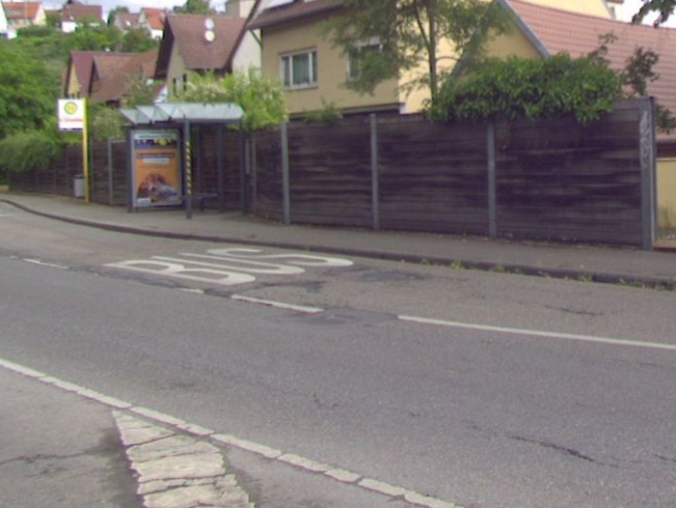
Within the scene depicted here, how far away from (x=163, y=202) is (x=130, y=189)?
96 centimetres

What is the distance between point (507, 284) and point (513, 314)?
1908 mm

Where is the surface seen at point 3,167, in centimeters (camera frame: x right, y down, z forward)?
(-1593, -420, 4938)

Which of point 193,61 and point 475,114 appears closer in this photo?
point 475,114

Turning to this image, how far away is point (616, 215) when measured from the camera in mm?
13235

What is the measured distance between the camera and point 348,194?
18.3 m

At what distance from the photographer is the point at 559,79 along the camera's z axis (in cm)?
1370

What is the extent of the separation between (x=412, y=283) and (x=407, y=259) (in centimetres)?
178

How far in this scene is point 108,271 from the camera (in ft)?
49.7

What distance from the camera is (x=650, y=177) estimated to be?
12.7 metres

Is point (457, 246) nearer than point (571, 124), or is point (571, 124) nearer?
point (571, 124)

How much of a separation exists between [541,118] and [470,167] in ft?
6.25

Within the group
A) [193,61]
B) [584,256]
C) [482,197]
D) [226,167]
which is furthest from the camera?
[193,61]

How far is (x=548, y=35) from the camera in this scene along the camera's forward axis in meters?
28.2

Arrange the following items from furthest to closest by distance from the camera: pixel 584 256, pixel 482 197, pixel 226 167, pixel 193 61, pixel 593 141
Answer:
1. pixel 193 61
2. pixel 226 167
3. pixel 482 197
4. pixel 593 141
5. pixel 584 256

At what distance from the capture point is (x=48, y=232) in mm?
24426

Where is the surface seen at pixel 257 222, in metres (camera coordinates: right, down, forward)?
(-1.71, -0.71, 22.04)

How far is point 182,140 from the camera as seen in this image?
27692 mm

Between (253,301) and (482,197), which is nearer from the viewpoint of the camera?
(253,301)

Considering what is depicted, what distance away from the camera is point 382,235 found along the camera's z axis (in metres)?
17.3

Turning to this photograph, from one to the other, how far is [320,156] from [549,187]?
233 inches

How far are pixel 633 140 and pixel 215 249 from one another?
7.84 meters

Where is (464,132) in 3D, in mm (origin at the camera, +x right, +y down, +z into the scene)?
(2086, -1926, 15579)
